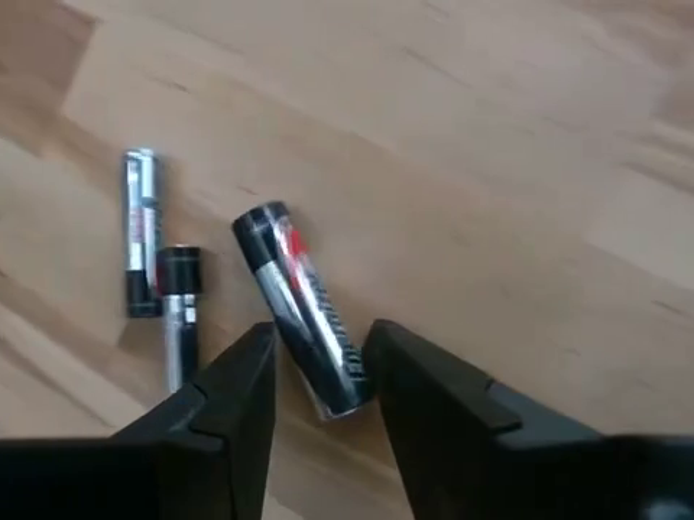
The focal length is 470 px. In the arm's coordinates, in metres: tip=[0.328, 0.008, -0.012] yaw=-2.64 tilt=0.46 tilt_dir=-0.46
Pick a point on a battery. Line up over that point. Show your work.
Battery: at (302, 309)
Where the gripper would land: (334, 340)
Error right in the image: about -0.006 m
Error up in the image: about 0.007 m
Image right, in the arm's axes = (cos(yaw), sin(yaw)) = (cos(-2.64), sin(-2.64)) = (-0.877, -0.481)
Image up, in the arm's axes = (-sin(yaw), cos(yaw)) = (0.481, -0.877)
Move = error right * image right + error up * image up = -0.006 * (-0.877, -0.481) + 0.007 * (0.481, -0.877) = (0.009, -0.003) m
Goal = tip + move = (0.328, 0.008) + (0.009, -0.003) = (0.337, 0.005) m
Length of the move = sqrt(0.009^2 + (-0.003)^2) = 0.009 m
Lined up already (within 0.02 m)? 0.009 < 0.02, so yes
